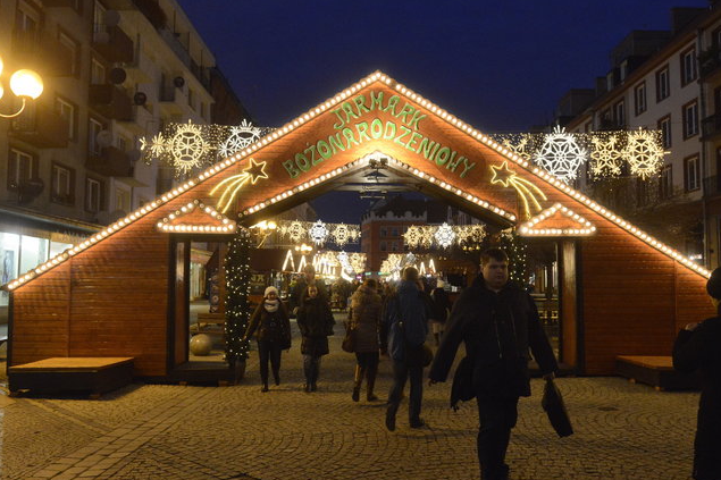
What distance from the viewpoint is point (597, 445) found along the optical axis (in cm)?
698

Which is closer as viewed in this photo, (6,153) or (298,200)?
(298,200)

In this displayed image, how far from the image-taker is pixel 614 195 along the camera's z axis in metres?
28.6

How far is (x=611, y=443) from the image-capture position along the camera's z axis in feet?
23.2

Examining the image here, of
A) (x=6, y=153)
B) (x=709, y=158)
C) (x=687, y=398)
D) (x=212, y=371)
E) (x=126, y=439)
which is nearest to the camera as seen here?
(x=126, y=439)

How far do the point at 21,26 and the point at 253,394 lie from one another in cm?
1892

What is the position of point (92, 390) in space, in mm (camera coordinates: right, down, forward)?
(-4003, 2257, 10175)

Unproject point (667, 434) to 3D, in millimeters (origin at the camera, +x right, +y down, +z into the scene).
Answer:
(3430, 2172, 7478)

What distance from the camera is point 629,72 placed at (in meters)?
41.6

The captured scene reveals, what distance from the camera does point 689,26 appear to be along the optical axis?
33.1m

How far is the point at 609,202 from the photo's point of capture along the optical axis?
1156 inches

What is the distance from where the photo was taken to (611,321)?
1219cm

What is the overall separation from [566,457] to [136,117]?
103 feet

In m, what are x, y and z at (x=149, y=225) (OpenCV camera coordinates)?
(-3.76, -0.26, 12.12)

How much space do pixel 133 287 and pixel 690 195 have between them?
3024 cm

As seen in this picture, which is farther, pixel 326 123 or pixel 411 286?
pixel 326 123

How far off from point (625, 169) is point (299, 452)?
2948cm

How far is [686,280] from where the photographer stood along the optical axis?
480 inches

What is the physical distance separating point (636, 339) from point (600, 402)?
10.3ft

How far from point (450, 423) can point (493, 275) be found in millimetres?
3465

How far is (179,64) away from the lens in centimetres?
4051

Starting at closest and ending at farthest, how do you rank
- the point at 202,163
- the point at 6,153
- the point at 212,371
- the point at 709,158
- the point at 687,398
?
1. the point at 687,398
2. the point at 212,371
3. the point at 202,163
4. the point at 6,153
5. the point at 709,158

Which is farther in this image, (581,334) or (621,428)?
(581,334)
